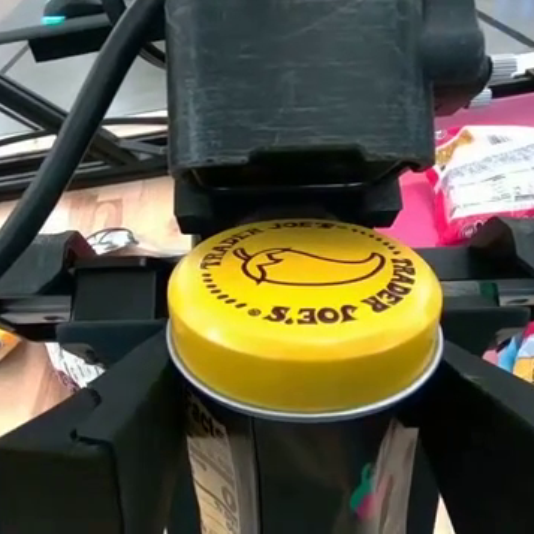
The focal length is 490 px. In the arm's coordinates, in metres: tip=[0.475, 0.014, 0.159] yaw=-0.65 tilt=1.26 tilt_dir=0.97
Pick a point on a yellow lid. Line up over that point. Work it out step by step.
Yellow lid: at (304, 325)
Spot straight below the gripper: (304, 349)
Offset right in the image ~ 0.001 m
Offset up in the image ~ -0.023 m (as if seen from straight overhead; perspective puts the point's pixel above the landing spot)
Image right, in the arm's axes = (cos(yaw), sin(yaw)) = (cos(-0.65), sin(-0.65)) = (0.796, -0.605)
Image up, in the arm's axes = (-sin(yaw), cos(yaw)) = (0.605, 0.796)
Move = offset right * image right + offset up * image up = 0.001 * (0.796, -0.605) + (-0.023) * (0.605, 0.796) = (-0.013, -0.019) m
Target = tip + move = (0.475, 0.014) + (-0.013, -0.019) = (0.462, -0.005) m
Distance to move = sqrt((-0.013)**2 + (-0.019)**2) = 0.023 m
Lined up before the move (within 0.02 m)? 0.023 >= 0.02, so no
